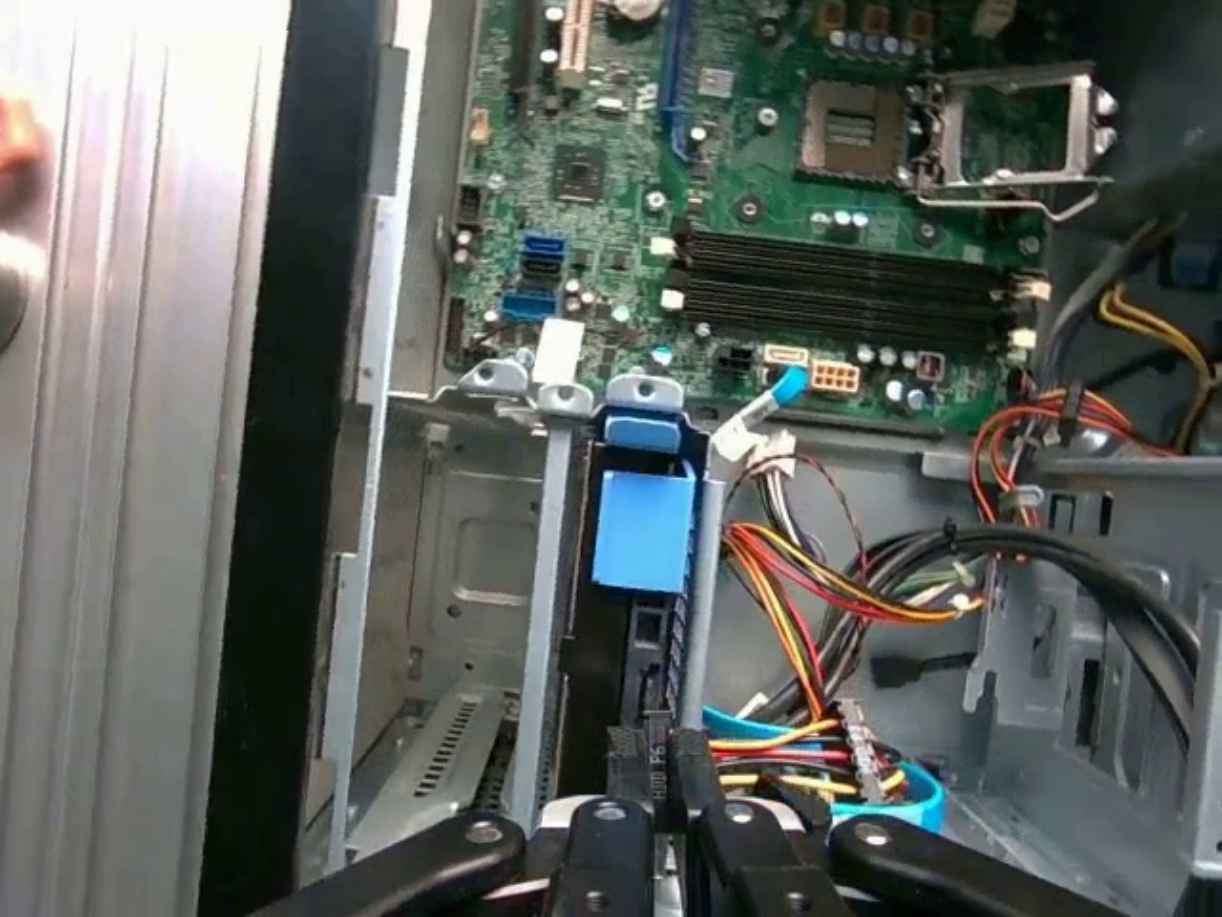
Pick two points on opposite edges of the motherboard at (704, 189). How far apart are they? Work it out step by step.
Actual size ≈ 24.4 cm
Opposite edges: (460, 167), (1048, 220)
Size in pixels = sqrt((1048 - 460)^2 + (220 - 167)^2) = 590 px
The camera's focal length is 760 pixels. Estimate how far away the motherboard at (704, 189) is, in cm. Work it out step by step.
Depth = focal length * actual size / size in pixels = 760 * 24.4 / 590 = 31.4 cm
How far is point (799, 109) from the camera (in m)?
0.312
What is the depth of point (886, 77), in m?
0.311
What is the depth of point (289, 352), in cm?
15.3
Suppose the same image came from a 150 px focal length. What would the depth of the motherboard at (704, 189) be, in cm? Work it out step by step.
Depth = focal length * actual size / size in pixels = 150 * 24.4 / 590 = 6.2 cm
